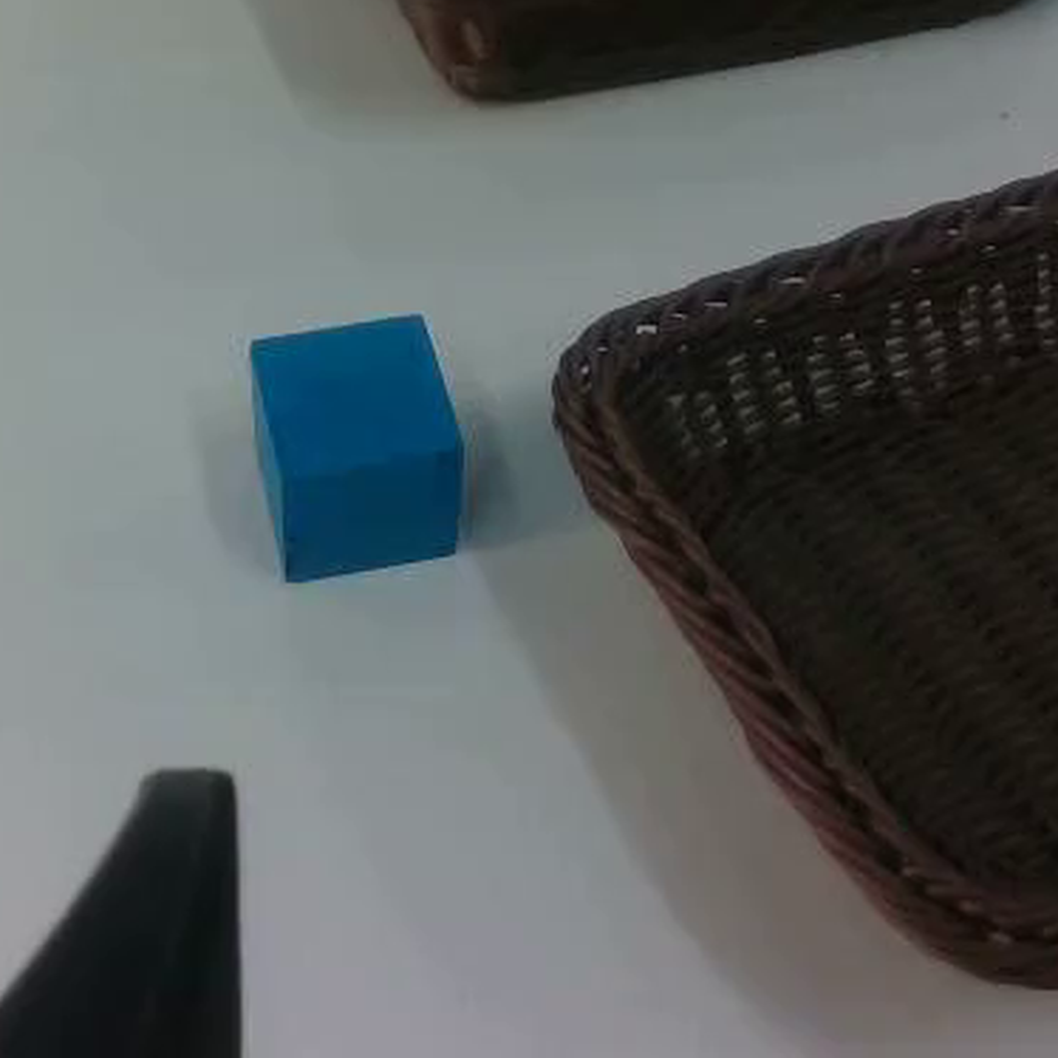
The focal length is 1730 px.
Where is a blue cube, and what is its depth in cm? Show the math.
Pixel: (352, 445)
Edge pixels: (340, 325), (379, 568)
Size in the image = sqrt((379 - 340)**2 + (568 - 325)**2) = 246 px
Real size ~ 6.8 cm
Distance = focal length * real size / size in the image = 1730 * 6.8 / 246 = 47.8 cm
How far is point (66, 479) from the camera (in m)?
0.505
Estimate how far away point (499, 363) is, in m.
0.529
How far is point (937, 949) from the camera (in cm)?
35.1
